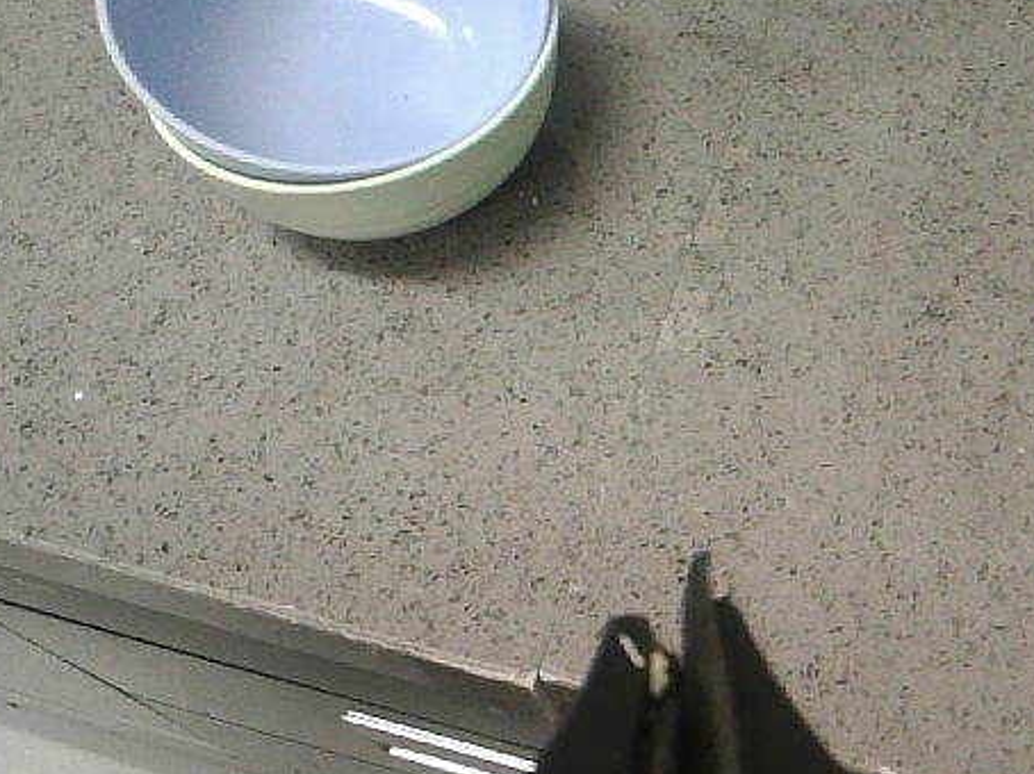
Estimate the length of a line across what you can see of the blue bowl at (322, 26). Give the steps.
Physical size ≈ 12.6 cm
Edges: (101, 27), (547, 27)
Apparent size = 547 − 101 = 446 px
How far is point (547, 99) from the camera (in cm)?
35.7
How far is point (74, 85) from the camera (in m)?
0.429
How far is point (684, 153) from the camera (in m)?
0.387
